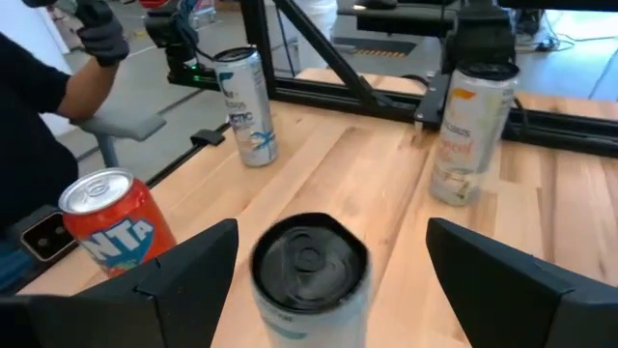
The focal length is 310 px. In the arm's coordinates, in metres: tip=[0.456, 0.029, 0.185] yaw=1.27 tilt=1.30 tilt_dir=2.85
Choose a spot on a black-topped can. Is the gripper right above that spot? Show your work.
Black-topped can: at (310, 256)
Spot straight below the gripper: (336, 289)
Error right in the picture ≈ -0.011 m
Error up in the picture ≈ 0.016 m
Picture right, in the arm's axes = (cos(yaw), sin(yaw)) = (cos(1.27), sin(1.27)) = (0.296, 0.955)
Picture up, in the arm's axes = (-sin(yaw), cos(yaw)) = (-0.955, 0.296)
Move = error right × picture right + error up × picture up = -0.011 × (0.296, 0.955) + 0.016 × (-0.955, 0.296) = (-0.019, -0.006) m
Target = tip + move = (0.456, 0.029) + (-0.019, -0.006) = (0.437, 0.023) m
Length of the move = √((-0.019)² + (-0.006)²) = 0.01992 m
Lined up (within 0.02 m)? 0.01992 < 0.02, so yes
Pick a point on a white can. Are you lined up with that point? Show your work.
White can: at (481, 91)
Spot straight below the gripper: (336, 289)
Error right in the picture ≈ 0.147 m
Error up in the picture ≈ 0.199 m
Picture right, in the arm's axes = (cos(yaw), sin(yaw)) = (cos(1.27), sin(1.27)) = (0.296, 0.955)
Picture up, in the arm's axes = (-sin(yaw), cos(yaw)) = (-0.955, 0.296)
Move = error right × picture right + error up × picture up = 0.147 × (0.296, 0.955) + 0.199 × (-0.955, 0.296) = (-0.147, 0.199) m
Target = tip + move = (0.456, 0.029) + (-0.147, 0.199) = (0.309, 0.228) m
Length of the move = √((-0.147)² + 0.199²) = 0.247 m
Lined up (within 0.02 m)? 0.247 ≥ 0.02, so no
